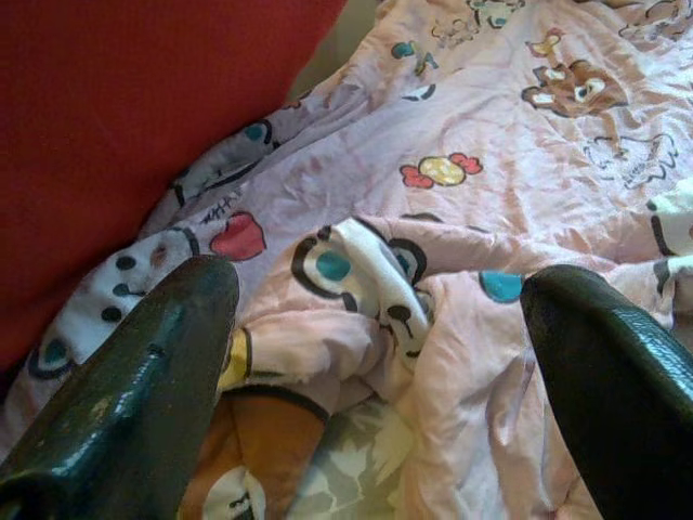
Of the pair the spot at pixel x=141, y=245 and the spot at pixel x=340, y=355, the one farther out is the spot at pixel x=141, y=245.
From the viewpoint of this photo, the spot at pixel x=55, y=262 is 17 inches away.
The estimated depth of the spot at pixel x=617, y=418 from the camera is 3 inches.
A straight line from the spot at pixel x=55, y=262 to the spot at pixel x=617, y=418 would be 20 inches long.
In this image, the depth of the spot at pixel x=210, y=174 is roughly 25 inches.
